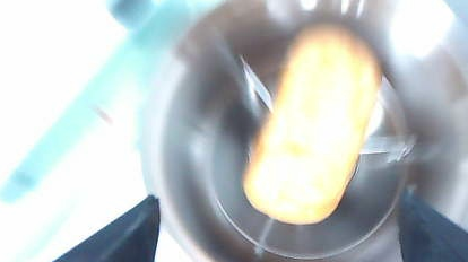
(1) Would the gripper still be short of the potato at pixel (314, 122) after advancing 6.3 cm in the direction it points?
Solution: yes
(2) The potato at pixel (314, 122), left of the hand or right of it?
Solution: right
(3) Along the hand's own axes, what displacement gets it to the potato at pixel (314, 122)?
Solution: 1.6 cm to the right / 2.3 cm down / 9.9 cm forward
